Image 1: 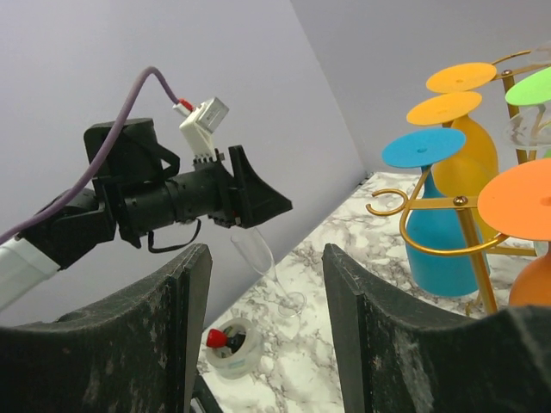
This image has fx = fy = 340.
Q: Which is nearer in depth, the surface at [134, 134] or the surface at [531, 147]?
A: surface at [531, 147]
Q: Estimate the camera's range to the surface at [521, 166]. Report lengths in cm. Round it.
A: 23
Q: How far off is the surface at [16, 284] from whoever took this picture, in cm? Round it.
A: 34
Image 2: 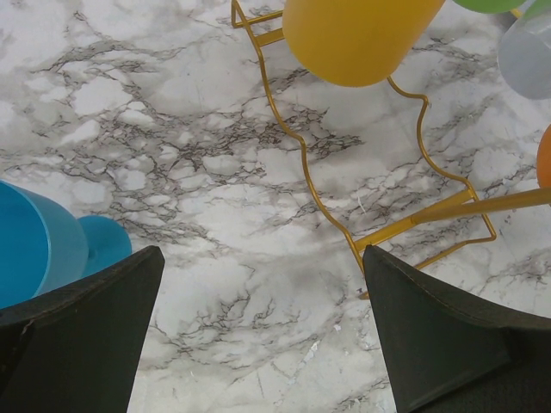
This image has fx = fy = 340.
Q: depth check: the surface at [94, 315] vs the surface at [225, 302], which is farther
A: surface at [225, 302]
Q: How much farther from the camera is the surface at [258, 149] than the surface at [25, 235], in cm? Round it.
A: 13
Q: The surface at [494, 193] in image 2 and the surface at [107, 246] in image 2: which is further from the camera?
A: surface at [494, 193] in image 2
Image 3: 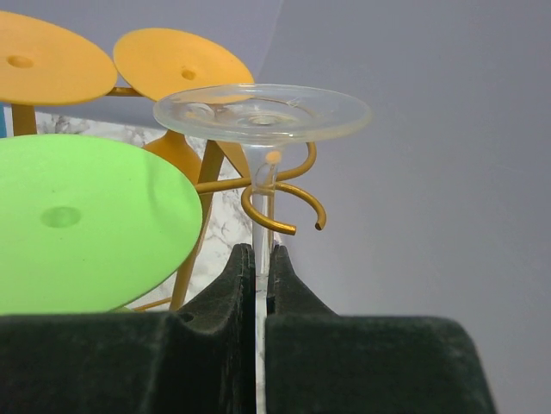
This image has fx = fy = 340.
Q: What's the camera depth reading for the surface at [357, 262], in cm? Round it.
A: 42
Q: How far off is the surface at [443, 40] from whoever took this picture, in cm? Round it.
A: 32
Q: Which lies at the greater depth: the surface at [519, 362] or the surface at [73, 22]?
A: surface at [73, 22]
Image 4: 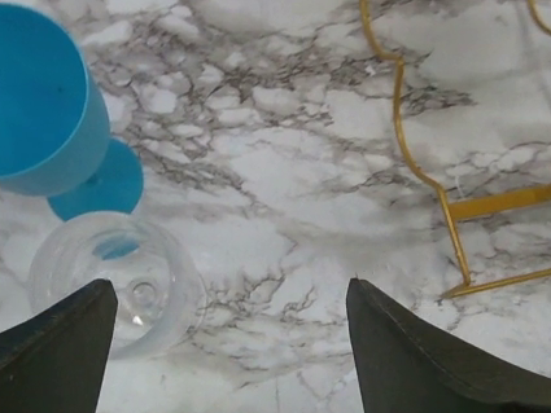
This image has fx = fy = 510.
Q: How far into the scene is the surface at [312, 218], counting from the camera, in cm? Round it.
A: 39
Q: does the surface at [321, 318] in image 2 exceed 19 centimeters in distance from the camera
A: Yes.
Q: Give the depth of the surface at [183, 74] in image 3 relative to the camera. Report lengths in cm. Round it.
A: 18
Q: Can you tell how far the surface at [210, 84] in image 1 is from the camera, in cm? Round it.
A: 75
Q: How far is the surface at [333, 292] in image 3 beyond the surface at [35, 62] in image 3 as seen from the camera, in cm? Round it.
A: 33
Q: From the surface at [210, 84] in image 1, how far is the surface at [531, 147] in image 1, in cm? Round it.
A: 65
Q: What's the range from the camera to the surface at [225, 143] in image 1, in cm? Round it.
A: 79
